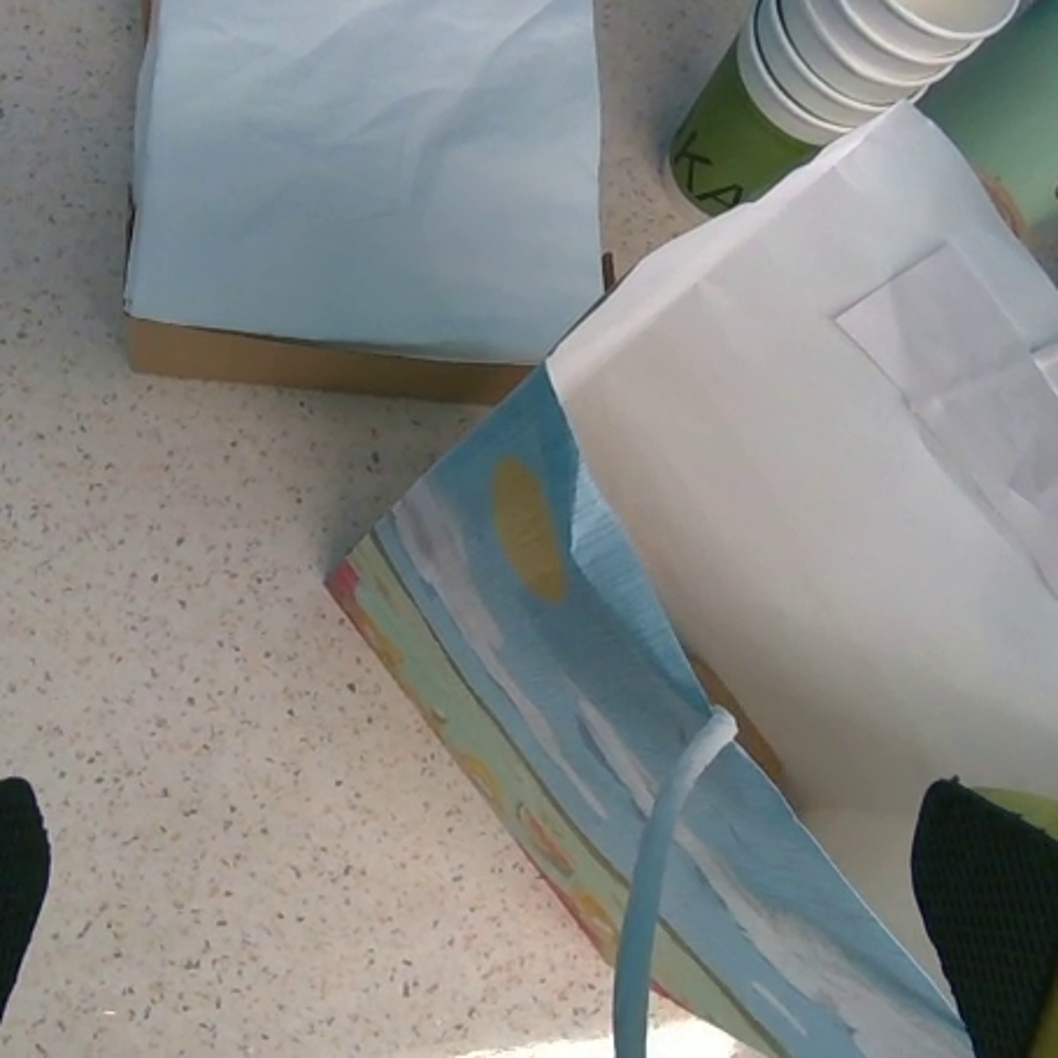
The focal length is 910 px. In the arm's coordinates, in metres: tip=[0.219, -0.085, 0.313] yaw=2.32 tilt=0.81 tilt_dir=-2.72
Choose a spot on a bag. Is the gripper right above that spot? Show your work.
Bag: pixel (928, 545)
Spot straight below the gripper: (250, 775)
Gap right in the picture ≈ 0.177 m
Gap up in the picture ≈ 0.069 m
Picture right, in the arm's axes = (cos(yaw), sin(yaw)) = (cos(2.32), sin(2.32)) = (-0.681, 0.732)
Picture up, in the arm's axes = (-sin(yaw), cos(yaw)) = (-0.732, -0.681)
Move = gap right * picture right + gap up * picture up = 0.177 * (-0.681, 0.732) + 0.069 * (-0.732, -0.681) = (-0.171, 0.083) m
Target = tip + move = (0.219, -0.085) + (-0.171, 0.083) = (0.048, -0.002) m
Distance to move = sqrt((-0.171)^2 + 0.083^2) = 0.190 m
Lined up (within 0.02 m)? 0.190 >= 0.02, so no
